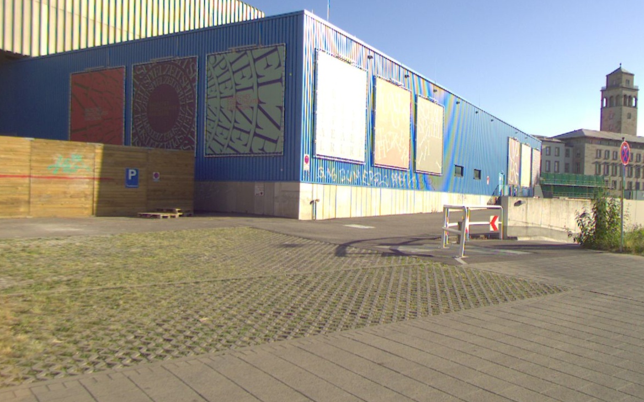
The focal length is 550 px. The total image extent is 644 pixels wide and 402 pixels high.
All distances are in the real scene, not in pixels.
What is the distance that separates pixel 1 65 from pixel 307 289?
33539mm

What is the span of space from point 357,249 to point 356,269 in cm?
283

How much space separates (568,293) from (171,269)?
5988 mm

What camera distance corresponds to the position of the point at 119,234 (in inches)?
547

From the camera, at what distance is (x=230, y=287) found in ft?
24.0

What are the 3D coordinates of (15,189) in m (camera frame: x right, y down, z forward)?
(-9.67, -0.33, 18.14)

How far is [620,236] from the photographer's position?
49.3 feet

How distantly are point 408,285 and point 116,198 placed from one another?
50.1 feet

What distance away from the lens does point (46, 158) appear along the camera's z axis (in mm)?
18754

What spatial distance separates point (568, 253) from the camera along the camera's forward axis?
41.7 feet

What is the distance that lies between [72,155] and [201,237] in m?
8.33

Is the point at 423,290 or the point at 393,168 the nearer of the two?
the point at 423,290

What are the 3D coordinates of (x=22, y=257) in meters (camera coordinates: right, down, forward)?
(-4.94, 0.91, 9.50)

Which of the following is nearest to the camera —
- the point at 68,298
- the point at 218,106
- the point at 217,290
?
the point at 68,298

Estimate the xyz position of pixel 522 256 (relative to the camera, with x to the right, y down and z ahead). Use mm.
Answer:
(4416, 1178, 11719)

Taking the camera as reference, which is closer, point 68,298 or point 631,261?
point 68,298

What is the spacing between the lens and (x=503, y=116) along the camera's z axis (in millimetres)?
47452

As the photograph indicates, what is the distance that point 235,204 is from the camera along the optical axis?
23853 millimetres

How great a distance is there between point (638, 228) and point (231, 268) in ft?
42.0

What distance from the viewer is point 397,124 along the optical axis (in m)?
29.3

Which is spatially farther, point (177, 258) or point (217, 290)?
point (177, 258)

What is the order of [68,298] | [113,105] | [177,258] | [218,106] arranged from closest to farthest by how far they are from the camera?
[68,298], [177,258], [218,106], [113,105]

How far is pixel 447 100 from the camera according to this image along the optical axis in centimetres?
3603
